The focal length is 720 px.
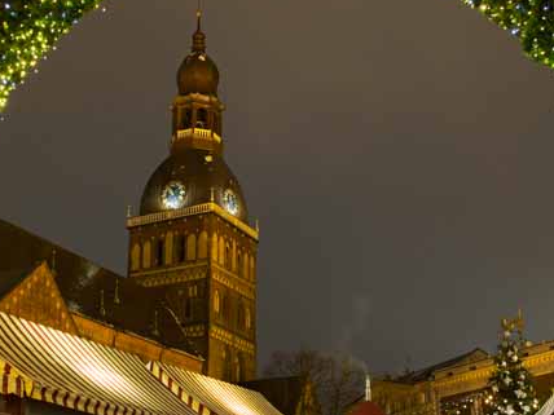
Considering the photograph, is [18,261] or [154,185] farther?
[154,185]

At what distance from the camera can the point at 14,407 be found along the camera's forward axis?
36.4 ft

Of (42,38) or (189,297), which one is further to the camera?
(189,297)

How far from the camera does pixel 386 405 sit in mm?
62370

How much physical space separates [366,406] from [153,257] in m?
46.2

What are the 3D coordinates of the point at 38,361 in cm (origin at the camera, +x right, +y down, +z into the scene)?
(-401, 260, 1208)

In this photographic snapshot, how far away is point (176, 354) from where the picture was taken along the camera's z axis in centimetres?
4633

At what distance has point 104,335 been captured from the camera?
3963 cm

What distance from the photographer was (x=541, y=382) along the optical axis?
139 ft

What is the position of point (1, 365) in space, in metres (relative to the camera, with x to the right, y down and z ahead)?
(-4.04, 2.33, 10.59)

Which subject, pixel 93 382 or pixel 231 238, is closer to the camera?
pixel 93 382

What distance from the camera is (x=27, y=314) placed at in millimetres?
19599

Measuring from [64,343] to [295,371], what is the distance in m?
49.6

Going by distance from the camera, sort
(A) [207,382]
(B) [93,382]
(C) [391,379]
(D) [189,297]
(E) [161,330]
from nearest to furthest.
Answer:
(B) [93,382] < (A) [207,382] < (E) [161,330] < (D) [189,297] < (C) [391,379]

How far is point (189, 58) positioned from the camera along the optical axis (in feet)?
229

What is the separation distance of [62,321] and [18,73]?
47.4 ft

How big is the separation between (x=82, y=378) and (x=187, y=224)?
48.4m

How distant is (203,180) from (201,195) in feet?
4.74

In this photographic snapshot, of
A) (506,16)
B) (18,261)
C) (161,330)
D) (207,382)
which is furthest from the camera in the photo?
(161,330)

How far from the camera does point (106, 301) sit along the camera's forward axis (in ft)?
145

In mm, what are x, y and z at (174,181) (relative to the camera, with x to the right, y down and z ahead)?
(-8945, -2181, 63375)

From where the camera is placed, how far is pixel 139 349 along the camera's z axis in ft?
143

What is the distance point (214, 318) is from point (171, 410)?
43.7 m
